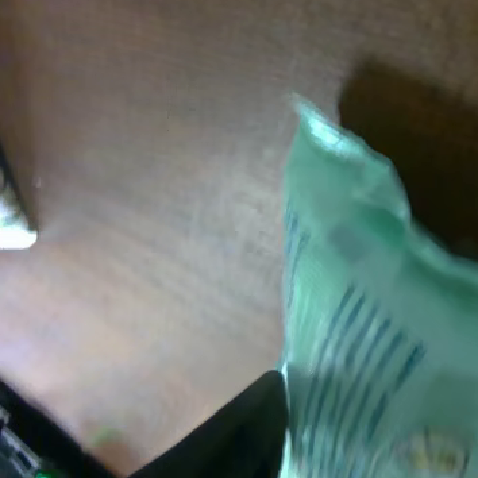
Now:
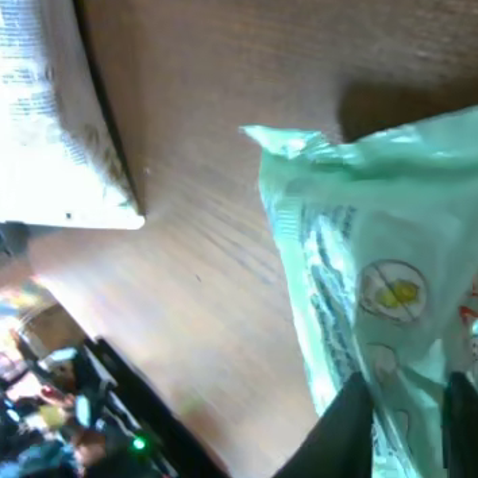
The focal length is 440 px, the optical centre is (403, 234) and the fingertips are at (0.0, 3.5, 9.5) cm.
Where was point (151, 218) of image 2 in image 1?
[45, 235]
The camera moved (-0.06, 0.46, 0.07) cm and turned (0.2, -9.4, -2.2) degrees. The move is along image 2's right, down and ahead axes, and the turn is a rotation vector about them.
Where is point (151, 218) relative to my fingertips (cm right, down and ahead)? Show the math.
In image 1: (45, 235)
Lens distortion: small
Corrected for the turn = (45, 235) rotated by (-0.2, 9.4, 2.2) degrees = (152, 225)
Disparity in y = 225 - 218 = 7 px, too small to triangulate
Depth ≈ 26.1 cm
Right of the camera ≈ -15.1 cm
Down from the camera ≈ -1.0 cm
From the fingertips = (right, down, depth) - fingertips = (-15.1, -1.0, 26.1) - (0.0, 3.5, 9.5) = (-15.1, -4.5, 16.6) cm
Between the fingers? no
